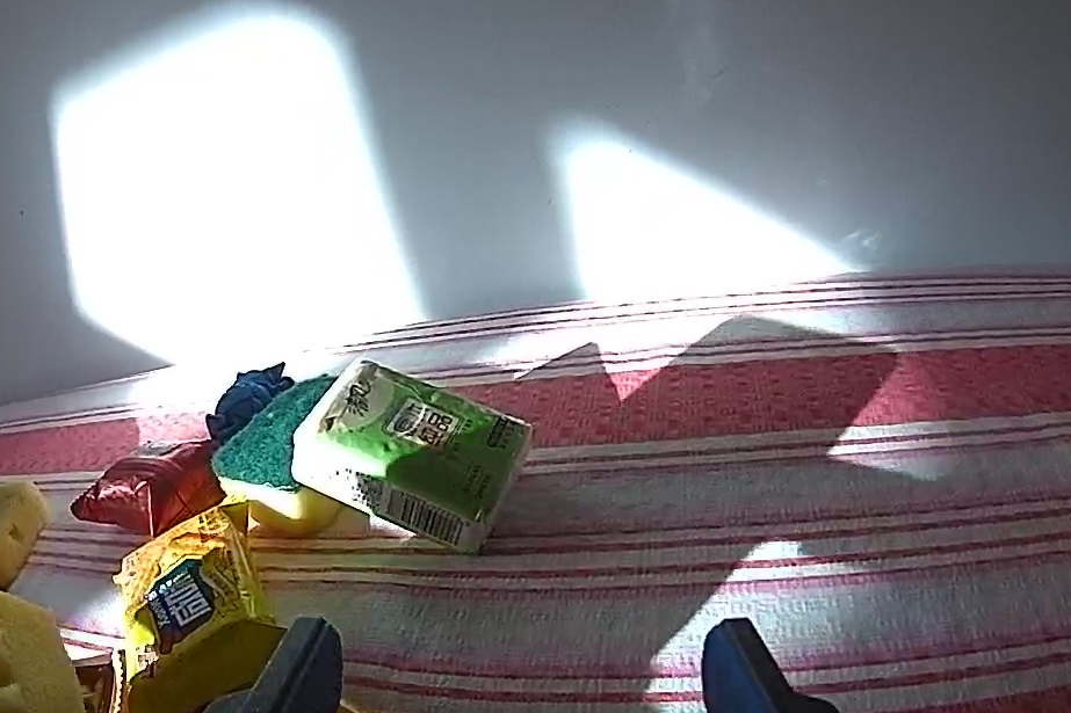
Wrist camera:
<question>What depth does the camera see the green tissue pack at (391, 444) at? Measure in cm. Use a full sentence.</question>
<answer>Along the camera's viewing axis, the green tissue pack at (391, 444) is 22.5 cm out.</answer>
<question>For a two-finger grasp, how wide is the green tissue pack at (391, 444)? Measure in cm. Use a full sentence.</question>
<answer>The physical width of the green tissue pack at (391, 444) comes out to 6.9 cm.</answer>
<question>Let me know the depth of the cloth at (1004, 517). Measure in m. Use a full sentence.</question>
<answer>Along the camera's viewing axis, the cloth at (1004, 517) is 0.189 m out.</answer>
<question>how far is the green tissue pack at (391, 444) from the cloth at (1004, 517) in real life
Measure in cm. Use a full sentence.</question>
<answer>From the cloth at (1004, 517) to the green tissue pack at (391, 444) it is 19.9 cm.</answer>
